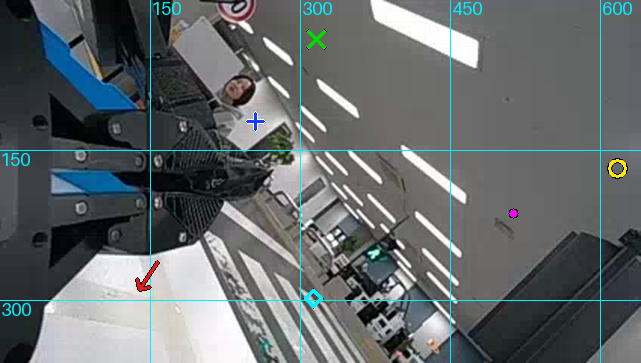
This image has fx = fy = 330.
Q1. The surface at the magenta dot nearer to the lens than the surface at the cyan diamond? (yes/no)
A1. Yes.

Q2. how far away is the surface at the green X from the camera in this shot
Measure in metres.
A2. About 5.13 m.

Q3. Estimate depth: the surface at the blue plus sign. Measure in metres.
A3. About 8.55 m.

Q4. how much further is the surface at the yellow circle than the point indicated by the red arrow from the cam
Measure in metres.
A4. About 1.82 m.

